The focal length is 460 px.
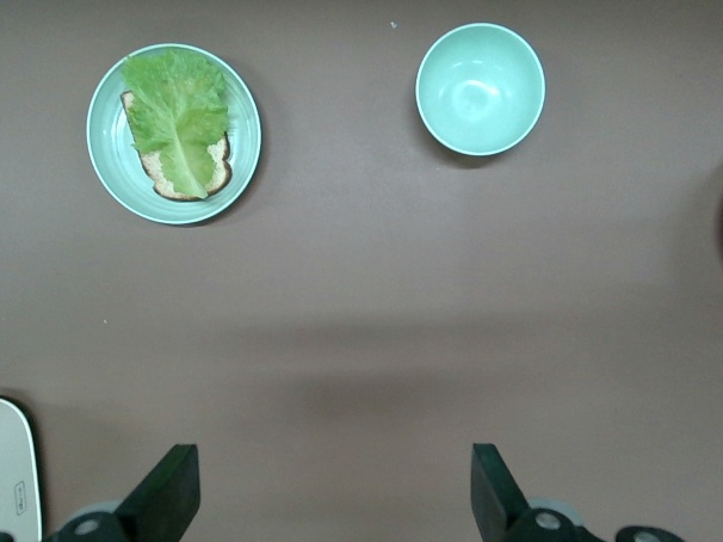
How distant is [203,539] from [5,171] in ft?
1.699

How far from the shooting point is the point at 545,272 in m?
0.547

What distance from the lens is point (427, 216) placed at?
1.792 ft

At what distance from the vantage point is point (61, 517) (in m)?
0.591

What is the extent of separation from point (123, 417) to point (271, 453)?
19.2 centimetres

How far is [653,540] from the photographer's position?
92mm

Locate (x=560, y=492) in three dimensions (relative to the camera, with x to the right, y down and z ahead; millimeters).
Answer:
(249, 277, 567)

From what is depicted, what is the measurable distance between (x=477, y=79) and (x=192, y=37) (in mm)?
332

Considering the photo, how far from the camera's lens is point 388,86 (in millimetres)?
536

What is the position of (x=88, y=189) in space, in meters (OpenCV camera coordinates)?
(-0.328, -0.098, 0.557)

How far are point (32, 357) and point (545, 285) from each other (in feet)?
2.097

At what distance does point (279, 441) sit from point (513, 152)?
1.474ft

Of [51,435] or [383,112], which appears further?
[51,435]

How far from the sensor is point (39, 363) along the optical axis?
57.6cm

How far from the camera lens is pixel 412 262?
55.0 cm

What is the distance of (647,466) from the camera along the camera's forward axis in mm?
561

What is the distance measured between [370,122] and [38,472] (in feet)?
1.986

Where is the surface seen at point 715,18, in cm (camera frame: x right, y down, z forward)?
(39.7, -28.3, 51.9)

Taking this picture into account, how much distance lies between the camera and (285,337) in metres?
0.562

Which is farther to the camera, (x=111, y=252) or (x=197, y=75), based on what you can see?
(x=111, y=252)

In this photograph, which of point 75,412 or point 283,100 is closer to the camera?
point 283,100
